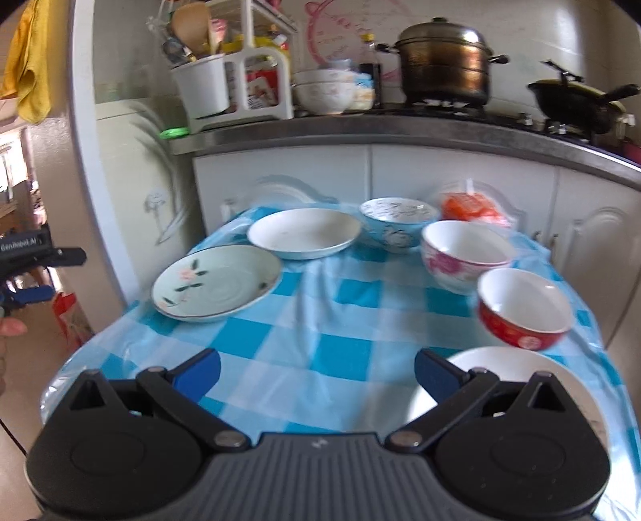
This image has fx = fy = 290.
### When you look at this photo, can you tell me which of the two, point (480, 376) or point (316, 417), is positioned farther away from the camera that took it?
Point (316, 417)

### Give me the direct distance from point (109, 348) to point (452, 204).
522 millimeters

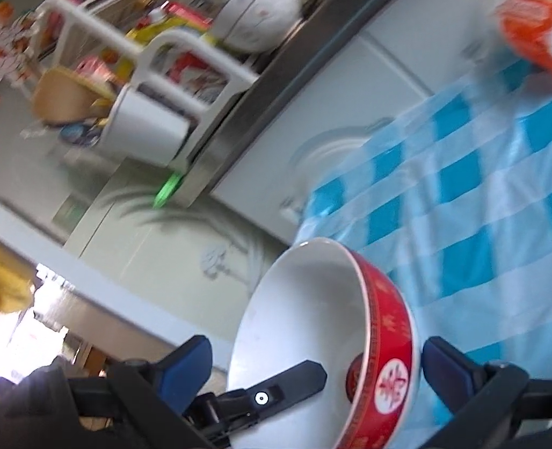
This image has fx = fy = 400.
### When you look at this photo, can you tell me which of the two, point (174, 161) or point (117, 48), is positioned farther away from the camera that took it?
Point (174, 161)

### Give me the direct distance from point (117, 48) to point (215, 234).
396 millimeters

